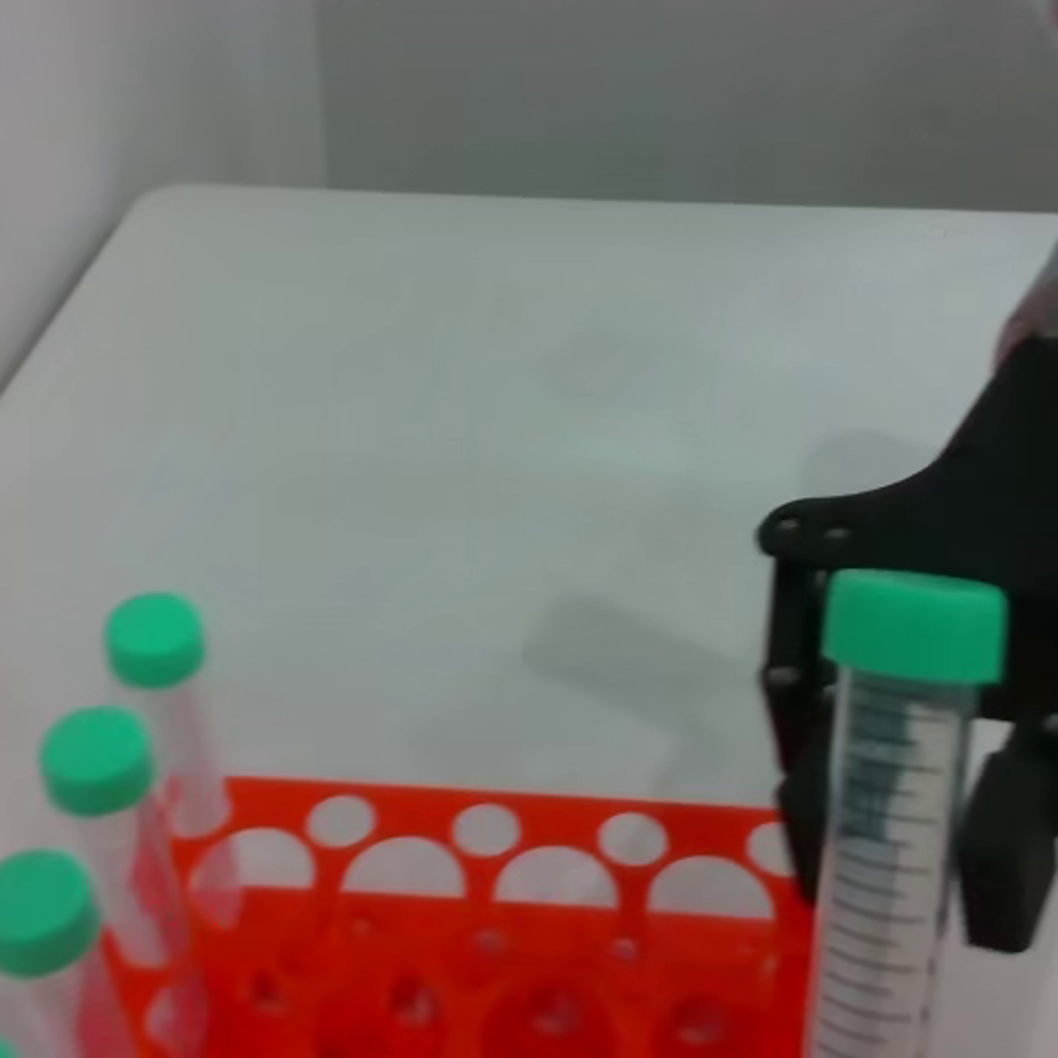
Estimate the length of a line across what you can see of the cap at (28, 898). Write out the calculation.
True span ≈ 2.3 cm
Endpoints: (15, 856), (53, 971)
Apparent span = √((53 - 15)² + (971 - 856)²) = 121 px
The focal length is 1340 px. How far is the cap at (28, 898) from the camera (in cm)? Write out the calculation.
Depth = focal length × true span / apparent span = 1340 × 2.3 / 121 = 25.5 cm
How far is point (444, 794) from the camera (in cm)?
34.8
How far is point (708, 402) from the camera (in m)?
0.622
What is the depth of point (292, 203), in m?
0.787
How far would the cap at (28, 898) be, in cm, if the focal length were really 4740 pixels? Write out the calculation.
Depth = focal length × true span / apparent span = 4740 × 2.3 / 121 = 90.1 cm
